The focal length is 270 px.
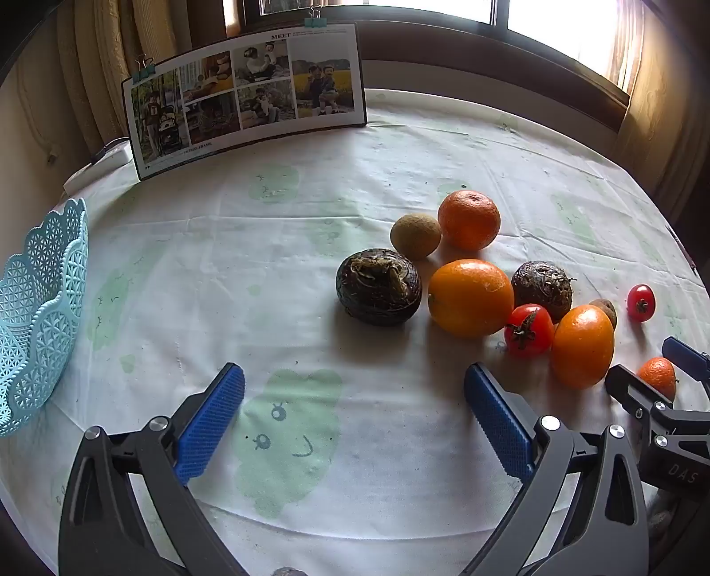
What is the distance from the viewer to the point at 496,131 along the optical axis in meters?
0.299

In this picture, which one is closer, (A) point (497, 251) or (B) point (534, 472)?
(B) point (534, 472)

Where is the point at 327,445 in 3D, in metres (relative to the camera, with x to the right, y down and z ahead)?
(-0.010, 0.061, 0.095)

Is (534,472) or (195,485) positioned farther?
(195,485)

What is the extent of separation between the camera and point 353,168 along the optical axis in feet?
0.705

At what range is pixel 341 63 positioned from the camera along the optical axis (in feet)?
0.763

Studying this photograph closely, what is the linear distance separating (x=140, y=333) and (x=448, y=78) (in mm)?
738

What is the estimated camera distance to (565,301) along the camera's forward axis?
112 millimetres

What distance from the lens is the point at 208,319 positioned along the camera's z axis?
0.130 meters

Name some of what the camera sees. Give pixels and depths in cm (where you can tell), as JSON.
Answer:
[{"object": "kiwi-like brown fruit", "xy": [415, 236], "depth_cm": 14.1}, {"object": "mandarin", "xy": [659, 377]}, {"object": "blue basket", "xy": [40, 319]}, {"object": "dark wrinkled fruit", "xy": [378, 287], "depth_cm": 11.6}]

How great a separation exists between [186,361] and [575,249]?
0.894 feet

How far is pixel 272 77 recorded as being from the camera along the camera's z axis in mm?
225

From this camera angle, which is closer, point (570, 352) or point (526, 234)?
point (570, 352)

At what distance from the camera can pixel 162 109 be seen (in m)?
0.203

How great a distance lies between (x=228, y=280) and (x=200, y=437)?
9.5 centimetres

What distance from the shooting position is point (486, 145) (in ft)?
0.854

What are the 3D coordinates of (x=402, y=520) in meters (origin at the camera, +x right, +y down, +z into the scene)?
(0.019, 0.088, 0.076)

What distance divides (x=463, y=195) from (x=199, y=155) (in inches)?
11.15
